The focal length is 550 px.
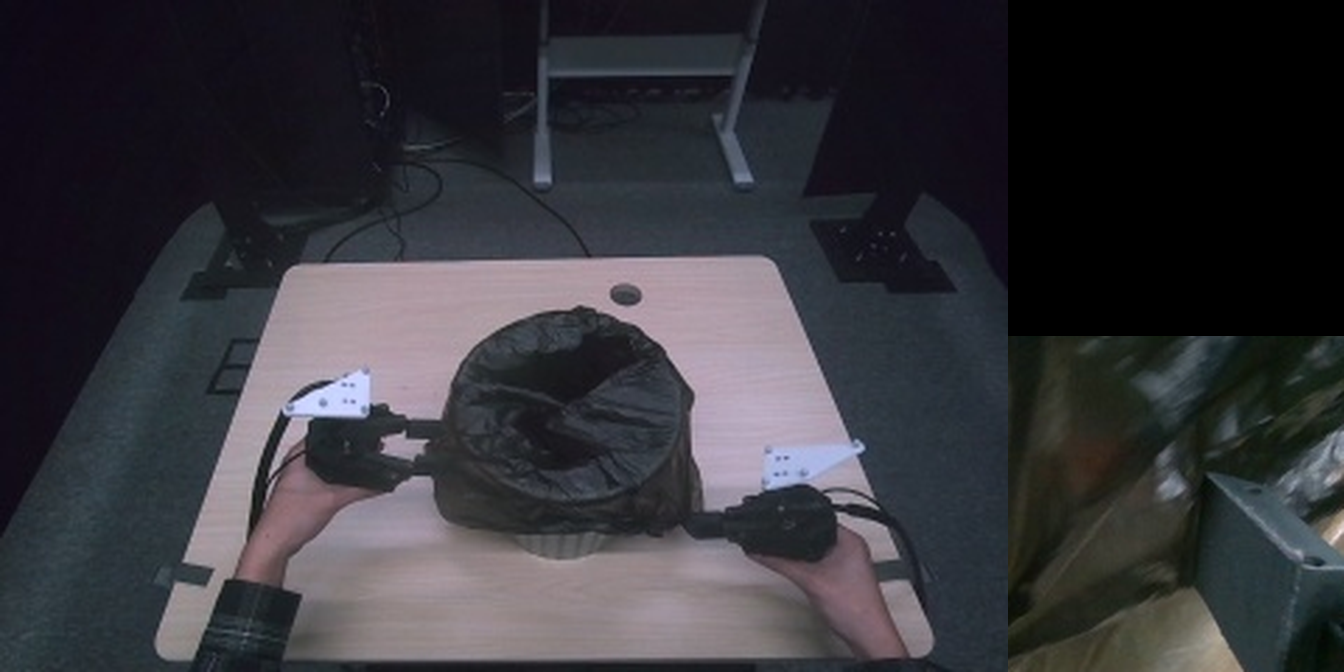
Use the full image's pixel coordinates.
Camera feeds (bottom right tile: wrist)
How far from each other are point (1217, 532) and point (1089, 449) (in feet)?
0.085

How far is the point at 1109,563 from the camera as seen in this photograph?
9.8 centimetres

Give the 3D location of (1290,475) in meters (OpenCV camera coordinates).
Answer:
(0.020, -0.005, 0.107)

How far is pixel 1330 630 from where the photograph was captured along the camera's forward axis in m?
0.078

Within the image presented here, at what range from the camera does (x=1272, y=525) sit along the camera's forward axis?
0.085m

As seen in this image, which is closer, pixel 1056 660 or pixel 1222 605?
pixel 1222 605

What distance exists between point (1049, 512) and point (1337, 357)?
0.054m

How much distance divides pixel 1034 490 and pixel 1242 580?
0.120ft

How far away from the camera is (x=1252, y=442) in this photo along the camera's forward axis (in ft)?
0.327

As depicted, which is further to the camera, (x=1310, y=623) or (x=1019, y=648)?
(x=1019, y=648)

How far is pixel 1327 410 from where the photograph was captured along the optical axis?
0.102 m

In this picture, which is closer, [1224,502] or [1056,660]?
[1224,502]

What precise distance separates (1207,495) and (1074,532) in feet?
0.079

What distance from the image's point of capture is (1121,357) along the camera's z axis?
8.4cm

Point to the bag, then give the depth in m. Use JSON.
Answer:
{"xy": [1107, 430], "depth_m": 0.087}

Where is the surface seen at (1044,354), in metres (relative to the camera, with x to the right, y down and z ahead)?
(-0.021, -0.024, 0.083)

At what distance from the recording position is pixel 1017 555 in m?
0.095

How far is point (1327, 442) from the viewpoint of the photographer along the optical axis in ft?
0.351
